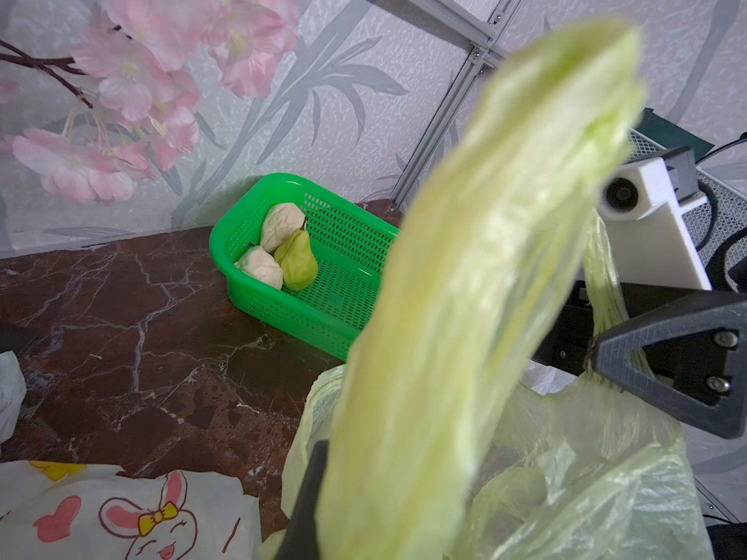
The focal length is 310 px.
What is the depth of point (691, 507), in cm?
12.1
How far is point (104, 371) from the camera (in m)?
0.331
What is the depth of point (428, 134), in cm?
80.3
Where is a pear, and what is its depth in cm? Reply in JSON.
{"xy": [296, 259], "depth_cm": 46.8}
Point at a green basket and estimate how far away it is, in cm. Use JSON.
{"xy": [324, 325], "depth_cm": 37.0}
